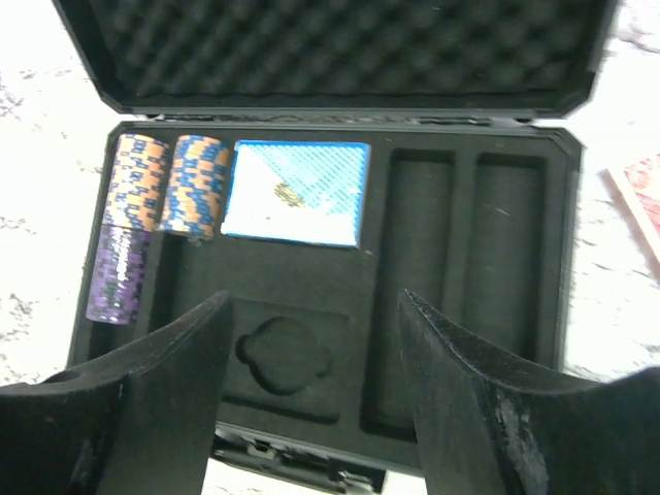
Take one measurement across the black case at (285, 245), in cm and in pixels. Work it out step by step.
Physical size ≈ 32.8 cm
Edges: (90, 245), (571, 245)
Size in pixels = 571 - 90 = 481 px
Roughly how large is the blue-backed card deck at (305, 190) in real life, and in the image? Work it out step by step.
Physical size ≈ 8.9 cm
Edges: (231, 183), (363, 196)
Size in pixels = sqrt((363 - 231)^2 + (196 - 183)^2) = 133 px
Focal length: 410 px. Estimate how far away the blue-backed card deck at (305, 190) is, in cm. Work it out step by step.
Depth = focal length * physical size / size in pixels = 410 * 8.9 / 133 = 27.4 cm
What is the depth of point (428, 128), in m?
0.249
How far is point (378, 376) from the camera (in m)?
0.254
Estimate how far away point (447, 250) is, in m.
0.257
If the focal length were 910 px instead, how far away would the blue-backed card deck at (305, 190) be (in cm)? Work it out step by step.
Depth = focal length * physical size / size in pixels = 910 * 8.9 / 133 = 60.9 cm
